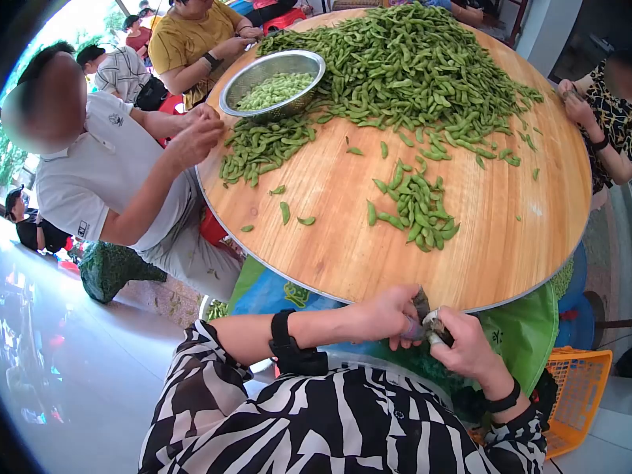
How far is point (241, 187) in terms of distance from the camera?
0.458m

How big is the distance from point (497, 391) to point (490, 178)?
37.4 centimetres

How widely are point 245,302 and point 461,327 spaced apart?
0.419m

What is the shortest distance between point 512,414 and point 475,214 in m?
0.340

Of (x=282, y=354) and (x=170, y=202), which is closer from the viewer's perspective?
(x=282, y=354)

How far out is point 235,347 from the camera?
0.265m

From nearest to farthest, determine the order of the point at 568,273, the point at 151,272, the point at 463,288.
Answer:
1. the point at 463,288
2. the point at 568,273
3. the point at 151,272

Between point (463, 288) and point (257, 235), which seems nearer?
point (463, 288)

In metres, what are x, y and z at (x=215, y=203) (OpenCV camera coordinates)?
(-0.208, -0.070, 0.466)

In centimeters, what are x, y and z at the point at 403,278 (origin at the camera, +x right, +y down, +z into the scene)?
(13.4, 6.4, 35.2)

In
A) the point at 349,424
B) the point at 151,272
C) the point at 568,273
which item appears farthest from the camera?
the point at 151,272

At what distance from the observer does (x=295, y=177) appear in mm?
441

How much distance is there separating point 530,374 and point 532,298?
0.157m

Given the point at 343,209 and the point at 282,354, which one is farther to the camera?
the point at 343,209

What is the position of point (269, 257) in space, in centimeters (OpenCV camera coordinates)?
(-7.8, 3.5, 40.4)

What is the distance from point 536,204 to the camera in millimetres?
325

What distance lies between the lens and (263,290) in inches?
19.69

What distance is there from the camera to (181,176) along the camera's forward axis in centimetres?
66.2

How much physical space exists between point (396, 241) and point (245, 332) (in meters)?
0.260

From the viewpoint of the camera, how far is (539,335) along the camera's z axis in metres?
0.279

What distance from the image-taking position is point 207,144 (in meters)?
0.429

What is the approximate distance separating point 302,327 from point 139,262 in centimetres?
135.4

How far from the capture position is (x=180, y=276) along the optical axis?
0.652 meters
